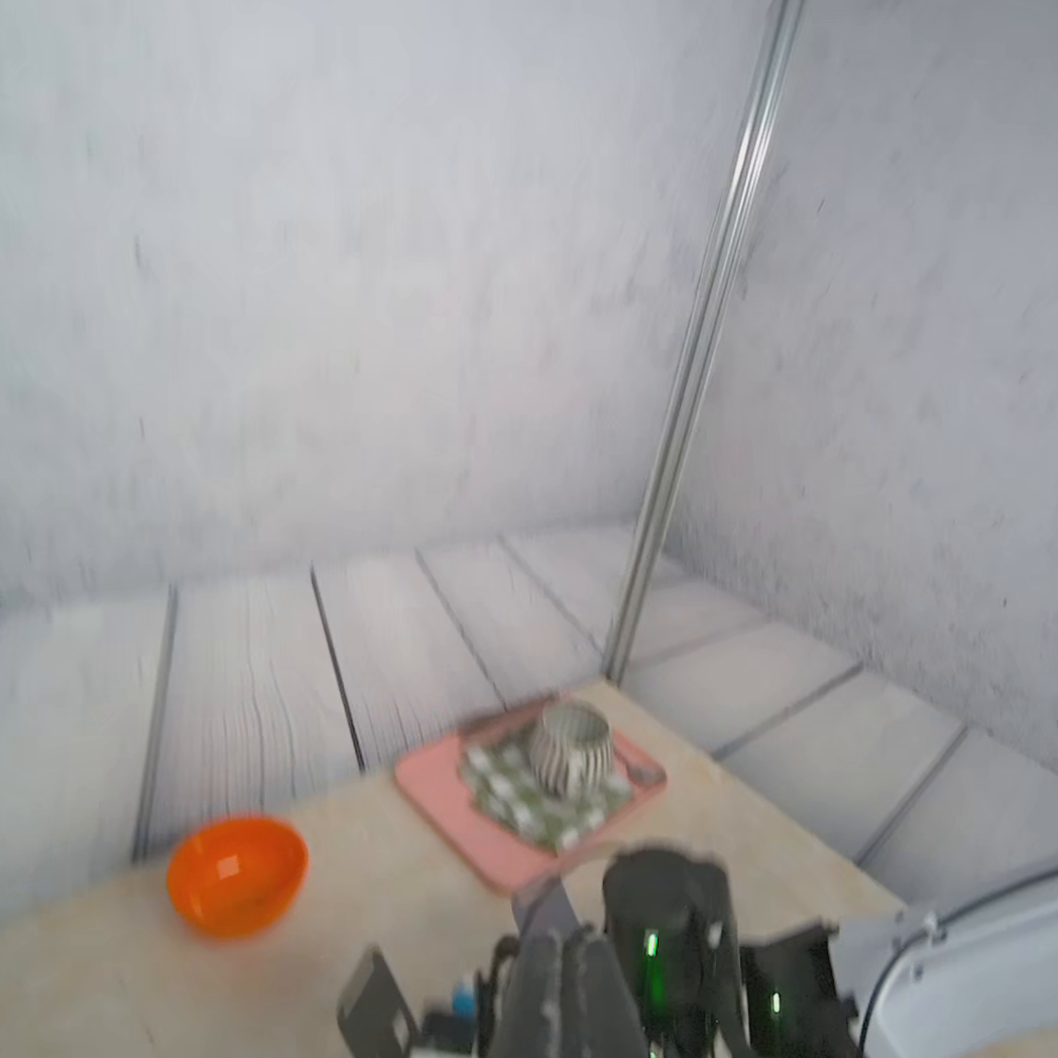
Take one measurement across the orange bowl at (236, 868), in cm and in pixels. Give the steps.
Actual span ≈ 11.0 cm
Edges: (166, 877), (304, 877)
Span in pixels = 304 − 166 = 138 px
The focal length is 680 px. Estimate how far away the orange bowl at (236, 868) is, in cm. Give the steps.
Distance = focal length × actual span / span in pixels = 680 × 11.0 / 138 = 54.2 cm
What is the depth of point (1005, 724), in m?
0.733
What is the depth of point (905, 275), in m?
0.727
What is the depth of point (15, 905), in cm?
53.7
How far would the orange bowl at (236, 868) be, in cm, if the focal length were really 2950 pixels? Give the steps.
Distance = focal length × actual span / span in pixels = 2950 × 11.0 / 138 = 235.1 cm
